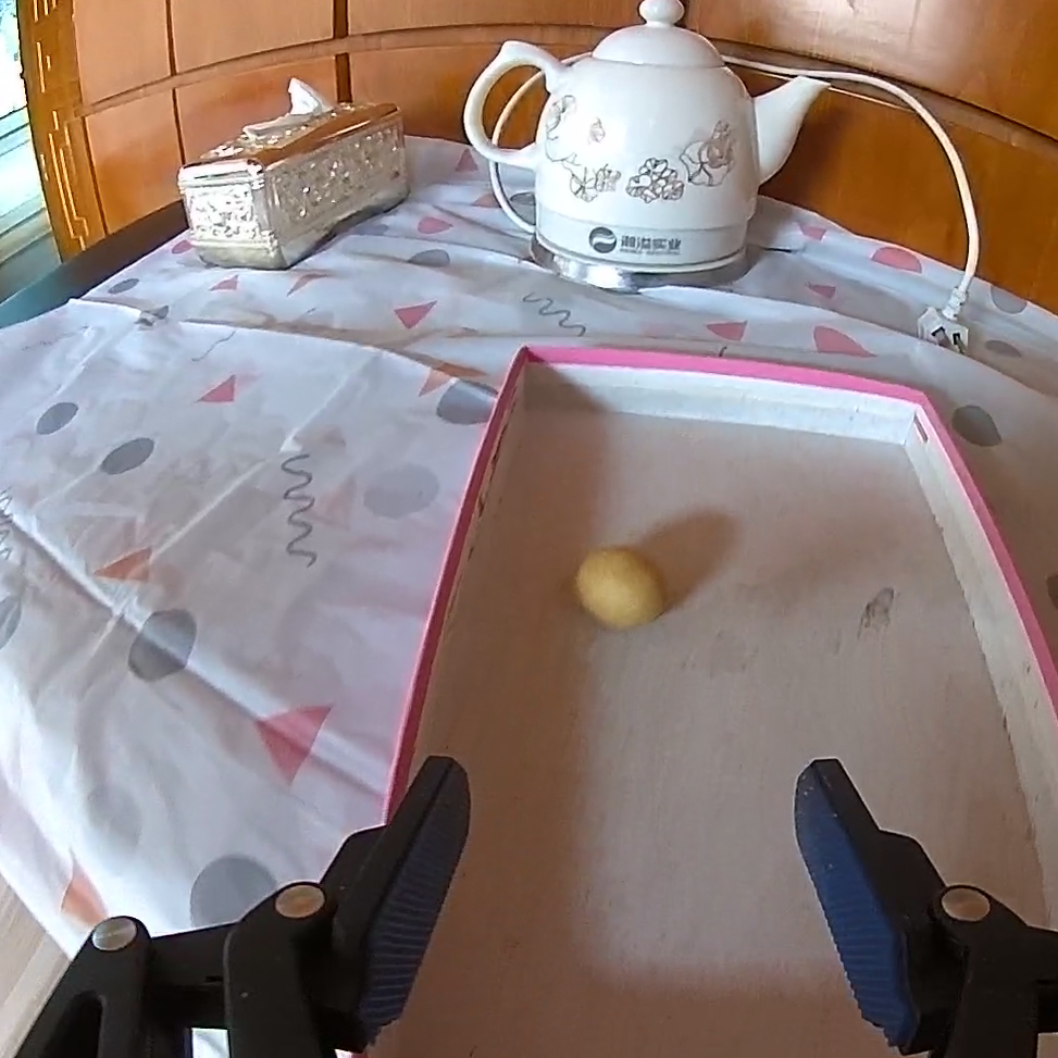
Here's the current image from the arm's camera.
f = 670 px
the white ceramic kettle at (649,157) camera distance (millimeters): 323
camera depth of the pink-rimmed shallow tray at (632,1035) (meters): 0.134
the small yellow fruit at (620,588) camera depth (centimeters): 19.9
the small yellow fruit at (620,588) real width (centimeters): 2.5
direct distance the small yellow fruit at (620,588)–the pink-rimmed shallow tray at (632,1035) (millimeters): 125
